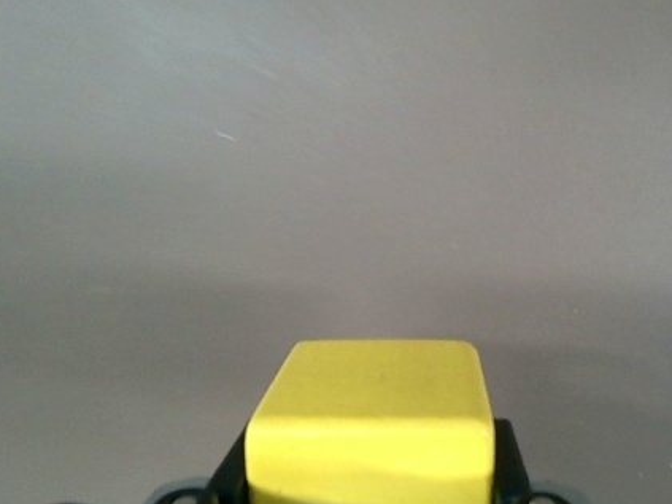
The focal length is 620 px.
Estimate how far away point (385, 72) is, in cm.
27.2
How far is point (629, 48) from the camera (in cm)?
26.7
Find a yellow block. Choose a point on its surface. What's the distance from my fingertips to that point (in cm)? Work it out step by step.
Where the fingertips would meet: at (384, 452), depth: about 16.4 cm
Yellow block: at (369, 439), depth: about 12.5 cm
Forward = object depth - fingertip depth = 12.5 - 16.4 = -3.9 cm
Right of the fingertips: about 0.0 cm
Down from the fingertips: about -1.7 cm
Distance = sqrt(forward^2 + right^2 + down^2) = sqrt((-3.9)^2 + 0.0^2 + (-1.7)^2) = 4.3 cm
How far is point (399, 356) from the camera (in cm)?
16.5
